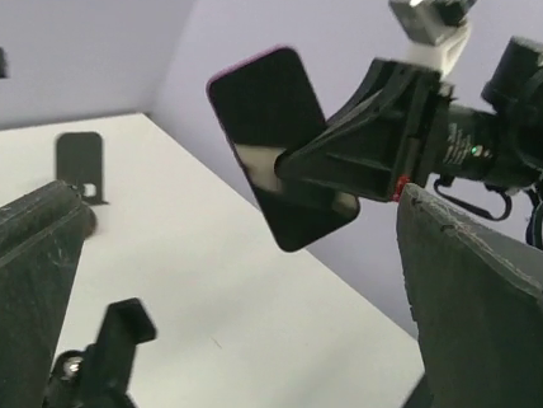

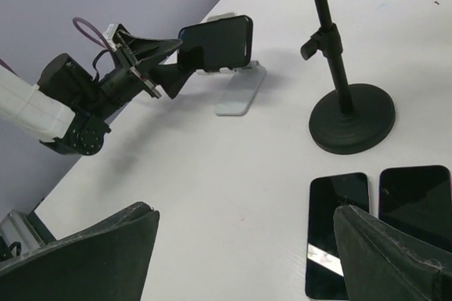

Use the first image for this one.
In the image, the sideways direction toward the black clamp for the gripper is left.
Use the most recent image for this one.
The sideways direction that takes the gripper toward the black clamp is right.
